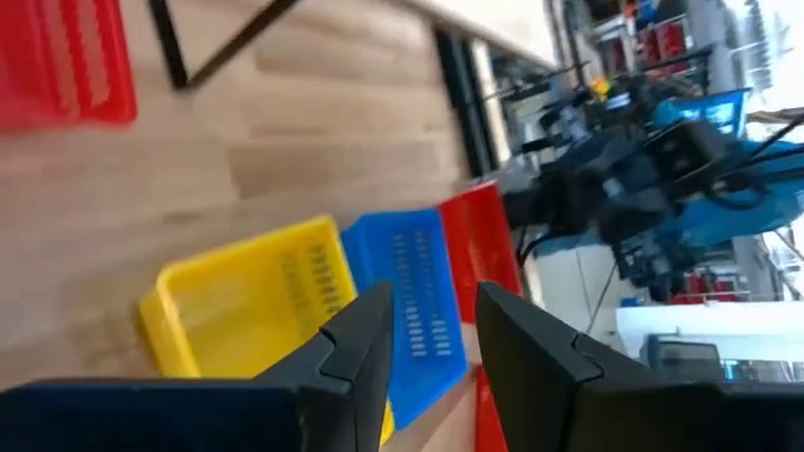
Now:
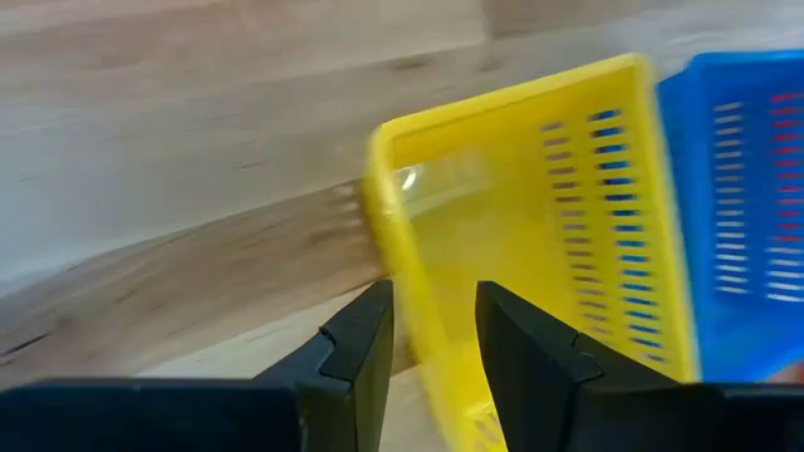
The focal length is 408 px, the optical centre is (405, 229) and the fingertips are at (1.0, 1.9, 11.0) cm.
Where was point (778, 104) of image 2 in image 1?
[418, 239]
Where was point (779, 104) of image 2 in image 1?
[418, 239]
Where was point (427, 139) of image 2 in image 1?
[198, 274]
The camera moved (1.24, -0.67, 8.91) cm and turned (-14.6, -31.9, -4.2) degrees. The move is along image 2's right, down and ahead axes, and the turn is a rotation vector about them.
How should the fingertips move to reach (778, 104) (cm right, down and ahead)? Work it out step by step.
Same point in image 1: (418, 239)
Lens distortion: small
Corrected for the turn = (418, 239) rotated by (14.6, 31.9, 4.2) degrees = (687, 133)
Disparity in x = 687 - 778 = -91 px
Pixels from centre = 687 - 405 = 282 px
Depth = (focal length * move right - pixels from centre * move ahead) / disparity = (408 * 1.24 - 282 * 8.91) / (-91) = (505.92 - 2512.62) / (-91) = -2006.7 / (-91) = 22.1 cm
Right of the camera ≈ 20.5 cm
Down from the camera ≈ -6.8 cm
From the fingertips = (right, down, depth) - fingertips = (20.5, -6.8, 22.1) - (1.0, 1.9, 11.0) = (19.5, -8.7, 11.1) cm
Would the fingertips close on that exact spot? no
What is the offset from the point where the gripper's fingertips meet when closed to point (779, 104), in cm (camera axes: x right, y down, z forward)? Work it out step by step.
Same point in image 1: (418, 239)
Lens distortion: small
Corrected for the turn = (418, 239) rotated by (14.6, 31.9, 4.2) degrees = (687, 133)
Disparity in x = 687 - 779 = -92 px
Pixels from centre = 687 - 405 = 282 px
Depth = (focal length * move right - pixels from centre * move ahead) / disparity = (408 * 1.24 - 282 * 8.91) / (-92) = (505.92 - 2512.62) / (-92) = -2006.7 / (-92) = 21.8 cm
Right of the camera ≈ 20.3 cm
Down from the camera ≈ -6.7 cm
From the fingertips = (right, down, depth) - fingertips = (20.3, -6.7, 21.8) - (1.0, 1.9, 11.0) = (19.3, -8.6, 10.8) cm
Would the fingertips close on that exact spot? no
